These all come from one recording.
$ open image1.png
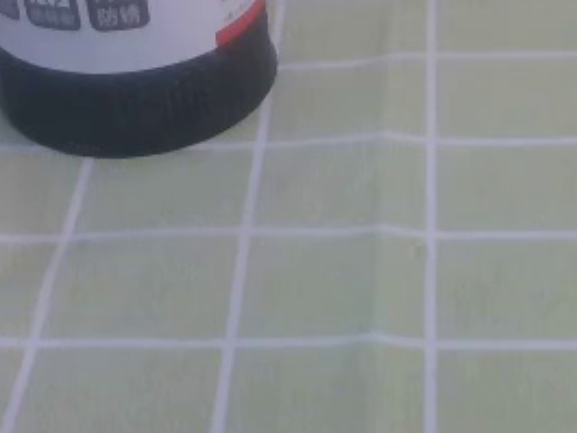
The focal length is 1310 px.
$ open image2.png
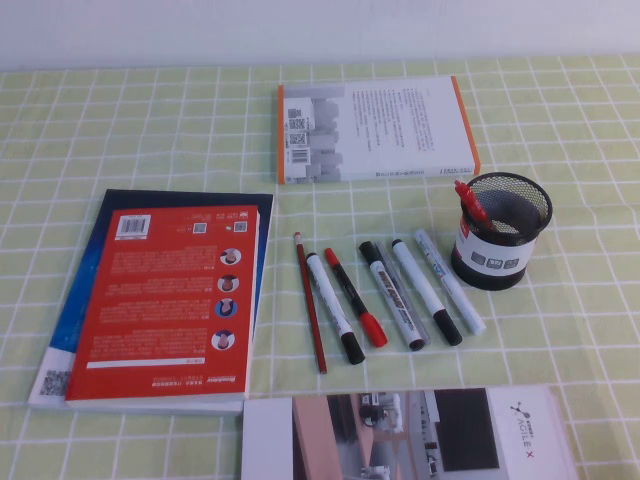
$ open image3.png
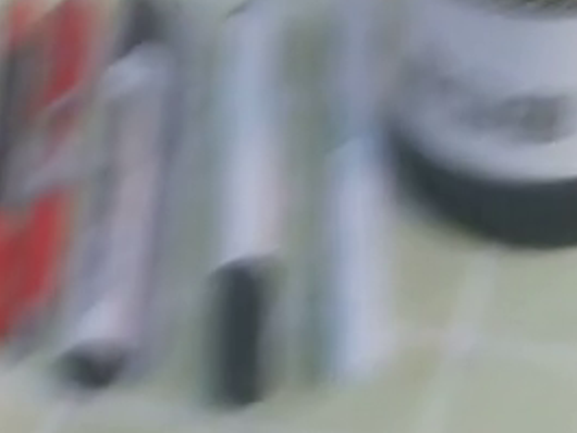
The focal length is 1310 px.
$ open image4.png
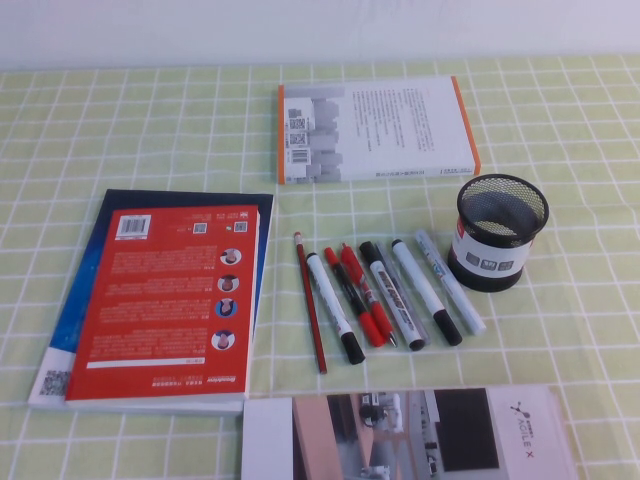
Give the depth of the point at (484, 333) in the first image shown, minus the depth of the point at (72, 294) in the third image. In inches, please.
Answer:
-1.9 inches
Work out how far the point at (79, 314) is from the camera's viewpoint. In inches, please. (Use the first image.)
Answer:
around 12.6 inches
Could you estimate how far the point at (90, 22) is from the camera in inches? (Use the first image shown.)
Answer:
around 13.6 inches
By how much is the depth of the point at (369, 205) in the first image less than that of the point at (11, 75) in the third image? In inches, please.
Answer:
3.1 inches
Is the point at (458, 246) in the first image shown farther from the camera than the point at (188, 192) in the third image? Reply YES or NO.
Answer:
NO
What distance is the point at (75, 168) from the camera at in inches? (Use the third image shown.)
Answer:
around 15.5 inches
